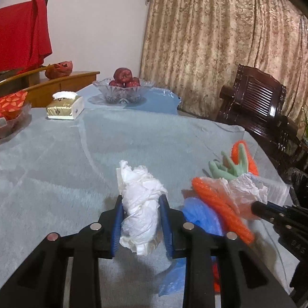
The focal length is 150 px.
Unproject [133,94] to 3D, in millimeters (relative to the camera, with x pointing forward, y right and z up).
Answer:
(534, -76, 235)

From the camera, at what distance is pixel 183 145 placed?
35.1 cm

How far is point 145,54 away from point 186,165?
243.5cm

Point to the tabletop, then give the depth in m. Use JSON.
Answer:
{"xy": [46, 170], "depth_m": 0.220}

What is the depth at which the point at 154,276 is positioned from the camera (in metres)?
0.123

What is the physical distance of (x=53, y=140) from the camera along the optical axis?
0.299 m

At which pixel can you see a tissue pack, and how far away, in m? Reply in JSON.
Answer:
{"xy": [65, 107], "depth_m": 0.378}

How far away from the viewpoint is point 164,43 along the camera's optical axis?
177.5 centimetres

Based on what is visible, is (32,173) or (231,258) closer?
(231,258)

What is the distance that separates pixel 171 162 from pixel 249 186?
0.543 ft

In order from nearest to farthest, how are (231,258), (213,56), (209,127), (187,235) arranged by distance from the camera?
(231,258) < (187,235) < (209,127) < (213,56)

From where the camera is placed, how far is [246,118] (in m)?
1.358

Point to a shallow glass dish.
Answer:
[2,128]

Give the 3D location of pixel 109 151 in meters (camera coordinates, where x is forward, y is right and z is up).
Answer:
(0.295, -0.093, 0.007)

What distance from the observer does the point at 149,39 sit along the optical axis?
1.853 metres

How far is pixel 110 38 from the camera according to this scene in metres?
1.406

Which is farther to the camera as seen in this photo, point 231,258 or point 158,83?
point 158,83

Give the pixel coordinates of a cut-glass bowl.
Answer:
(122, 90)

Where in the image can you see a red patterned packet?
(2,107)

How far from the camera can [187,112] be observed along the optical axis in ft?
7.151

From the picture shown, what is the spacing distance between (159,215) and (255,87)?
1.946 metres

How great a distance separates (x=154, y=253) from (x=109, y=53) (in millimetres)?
2119

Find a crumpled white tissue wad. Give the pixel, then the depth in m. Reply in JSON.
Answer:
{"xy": [141, 203], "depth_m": 0.102}
